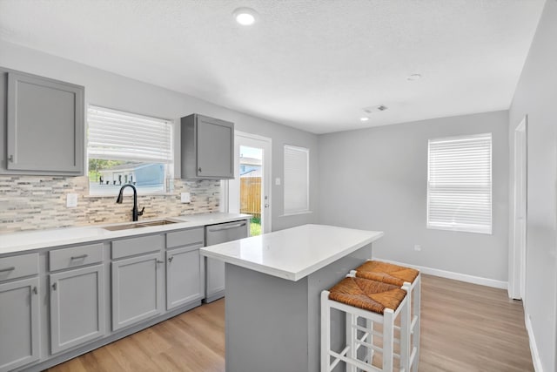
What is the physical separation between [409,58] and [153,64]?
7.57 ft

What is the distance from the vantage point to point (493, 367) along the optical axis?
6.84 ft

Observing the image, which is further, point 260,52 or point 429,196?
point 429,196

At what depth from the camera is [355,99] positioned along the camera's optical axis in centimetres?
346

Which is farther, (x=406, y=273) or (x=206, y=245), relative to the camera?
(x=206, y=245)

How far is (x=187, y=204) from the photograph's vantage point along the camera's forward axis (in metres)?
3.47

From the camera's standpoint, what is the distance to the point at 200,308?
3.03 m

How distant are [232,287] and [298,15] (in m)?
1.84

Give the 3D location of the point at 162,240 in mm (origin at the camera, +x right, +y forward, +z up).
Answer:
(-1130, 2660, -525)

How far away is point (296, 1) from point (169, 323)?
9.68 ft

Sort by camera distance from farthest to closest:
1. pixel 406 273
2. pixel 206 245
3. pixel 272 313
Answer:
pixel 206 245 > pixel 406 273 > pixel 272 313

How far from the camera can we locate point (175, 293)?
9.10ft

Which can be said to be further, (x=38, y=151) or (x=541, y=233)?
(x=38, y=151)

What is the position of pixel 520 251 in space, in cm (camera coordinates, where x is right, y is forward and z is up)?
(284, 322, -77)

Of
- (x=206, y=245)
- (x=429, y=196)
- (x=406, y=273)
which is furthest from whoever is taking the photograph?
(x=429, y=196)

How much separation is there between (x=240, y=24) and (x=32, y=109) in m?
1.73

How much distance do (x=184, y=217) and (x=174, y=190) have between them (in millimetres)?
351

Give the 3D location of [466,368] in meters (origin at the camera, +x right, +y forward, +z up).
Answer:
(1.42, 2.07, -1.38)

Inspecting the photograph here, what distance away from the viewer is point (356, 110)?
3.92m

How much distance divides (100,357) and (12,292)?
82cm

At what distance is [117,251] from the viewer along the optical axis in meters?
2.33

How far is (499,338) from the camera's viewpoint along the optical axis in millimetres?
2475

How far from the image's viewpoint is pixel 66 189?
8.16 feet
